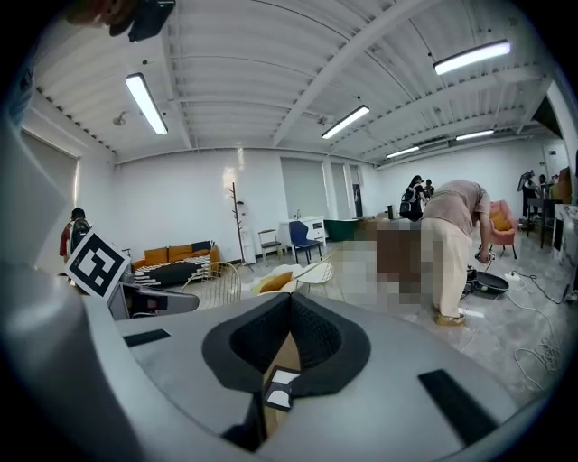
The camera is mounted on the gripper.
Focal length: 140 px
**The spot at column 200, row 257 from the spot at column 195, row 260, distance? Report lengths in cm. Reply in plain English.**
The distance separating the spot at column 200, row 257 and the spot at column 195, row 260 is roughly 12.6 cm.

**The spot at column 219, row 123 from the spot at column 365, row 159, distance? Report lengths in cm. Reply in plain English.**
The distance separating the spot at column 219, row 123 and the spot at column 365, row 159 is roughly 491.9 cm.

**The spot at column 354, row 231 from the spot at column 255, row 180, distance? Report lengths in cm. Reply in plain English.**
The distance separating the spot at column 354, row 231 and the spot at column 255, row 180 is roughly 315.8 cm.

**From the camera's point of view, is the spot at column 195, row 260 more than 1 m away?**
Yep

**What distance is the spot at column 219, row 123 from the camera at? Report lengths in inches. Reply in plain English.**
From where the picture was taken, the spot at column 219, row 123 is about 83.5 in away.

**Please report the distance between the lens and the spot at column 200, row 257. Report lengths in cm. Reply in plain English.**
The distance between the lens and the spot at column 200, row 257 is 238.5 cm.

